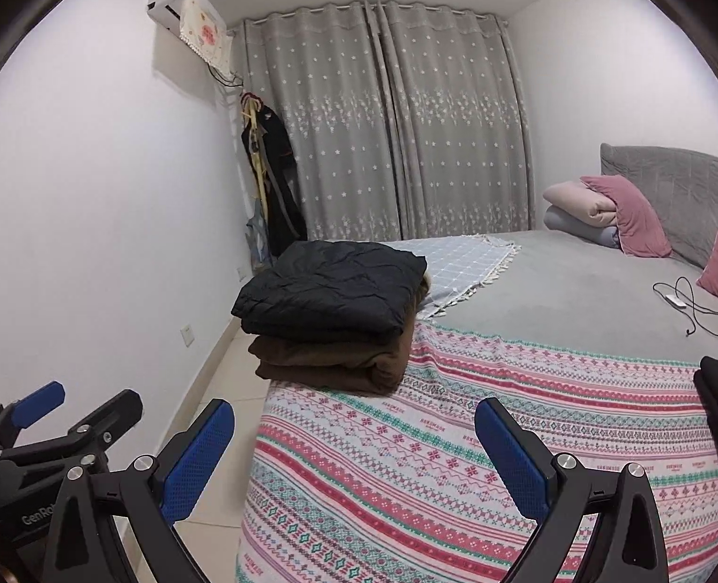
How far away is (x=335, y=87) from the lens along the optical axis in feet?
6.974

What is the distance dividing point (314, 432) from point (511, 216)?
3.008 metres

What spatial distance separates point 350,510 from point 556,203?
6.786 ft

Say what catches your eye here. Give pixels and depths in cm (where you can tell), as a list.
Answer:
- checked throw (467,260): 109.4 cm
- charger cable (689,302)
- grey bed (566,293): 68.4 cm
- dark cloth (717,410)
- brown garment (331,363): 45.8 cm

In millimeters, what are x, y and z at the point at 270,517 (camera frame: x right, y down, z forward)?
(-108, 273, 260)

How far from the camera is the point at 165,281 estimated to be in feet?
3.288

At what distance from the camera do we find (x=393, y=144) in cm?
235.3

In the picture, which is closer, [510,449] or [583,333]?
[510,449]

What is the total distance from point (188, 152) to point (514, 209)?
292.9cm

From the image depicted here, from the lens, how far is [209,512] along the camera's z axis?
22.56 inches

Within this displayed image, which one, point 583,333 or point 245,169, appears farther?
point 245,169

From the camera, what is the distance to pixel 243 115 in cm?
204.9

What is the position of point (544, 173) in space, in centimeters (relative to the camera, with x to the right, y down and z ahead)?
(177.8, -117.5, 219.9)

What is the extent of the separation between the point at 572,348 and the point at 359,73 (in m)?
2.659

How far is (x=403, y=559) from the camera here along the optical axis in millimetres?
204

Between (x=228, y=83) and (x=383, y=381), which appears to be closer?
(x=383, y=381)

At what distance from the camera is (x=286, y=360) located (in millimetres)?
472

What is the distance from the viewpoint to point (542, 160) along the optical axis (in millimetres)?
2160
